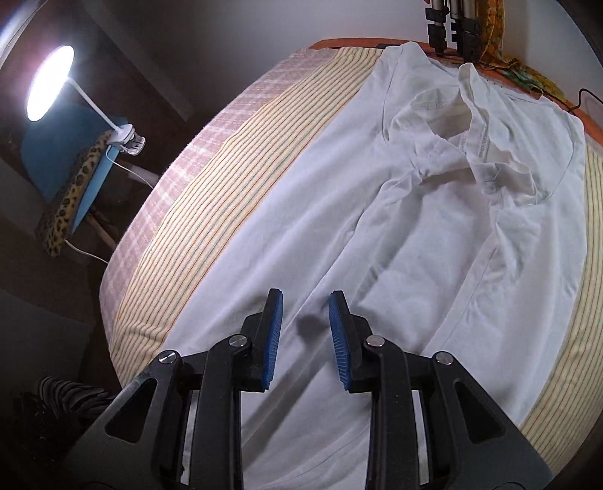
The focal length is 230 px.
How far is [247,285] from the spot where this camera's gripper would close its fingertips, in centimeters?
4.0

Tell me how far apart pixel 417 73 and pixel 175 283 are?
0.314m

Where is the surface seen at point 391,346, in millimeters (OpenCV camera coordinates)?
(30, 36, 70)

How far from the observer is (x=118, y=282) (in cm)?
22.7

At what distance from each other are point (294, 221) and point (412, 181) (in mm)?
81

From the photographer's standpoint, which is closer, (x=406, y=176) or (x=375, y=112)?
(x=406, y=176)

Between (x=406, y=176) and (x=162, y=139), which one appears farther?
(x=162, y=139)

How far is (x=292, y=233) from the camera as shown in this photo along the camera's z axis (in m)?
0.146

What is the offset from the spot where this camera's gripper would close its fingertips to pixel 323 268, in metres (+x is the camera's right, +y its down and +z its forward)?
(0.011, -0.022, 0.000)

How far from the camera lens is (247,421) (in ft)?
0.335

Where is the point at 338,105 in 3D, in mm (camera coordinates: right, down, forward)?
(37, -140, 206)

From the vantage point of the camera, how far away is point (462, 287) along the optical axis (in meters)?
0.097

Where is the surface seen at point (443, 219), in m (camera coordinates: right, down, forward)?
(0.081, -0.013, 0.116)

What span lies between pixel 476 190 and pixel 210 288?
19.3 cm

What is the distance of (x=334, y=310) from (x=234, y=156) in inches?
7.74

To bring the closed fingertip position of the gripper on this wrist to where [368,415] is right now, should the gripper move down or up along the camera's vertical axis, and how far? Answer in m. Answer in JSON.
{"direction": "down", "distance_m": 0.046}

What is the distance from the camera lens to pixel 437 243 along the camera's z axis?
0.112 metres

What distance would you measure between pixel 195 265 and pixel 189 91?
1.279m

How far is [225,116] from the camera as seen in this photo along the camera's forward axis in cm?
30.6

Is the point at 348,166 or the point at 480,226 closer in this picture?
the point at 480,226

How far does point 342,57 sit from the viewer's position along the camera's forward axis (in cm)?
26.5

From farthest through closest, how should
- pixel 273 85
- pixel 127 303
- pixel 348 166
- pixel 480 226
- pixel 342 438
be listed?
pixel 273 85 → pixel 127 303 → pixel 348 166 → pixel 480 226 → pixel 342 438

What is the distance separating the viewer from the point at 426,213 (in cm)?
12.1

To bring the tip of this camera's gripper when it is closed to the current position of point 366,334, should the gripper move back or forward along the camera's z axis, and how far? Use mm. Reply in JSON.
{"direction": "back", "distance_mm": 47}

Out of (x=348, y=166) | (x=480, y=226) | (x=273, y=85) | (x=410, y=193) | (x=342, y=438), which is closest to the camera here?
(x=342, y=438)

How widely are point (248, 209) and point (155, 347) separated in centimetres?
14.5

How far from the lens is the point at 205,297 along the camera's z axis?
0.154 m
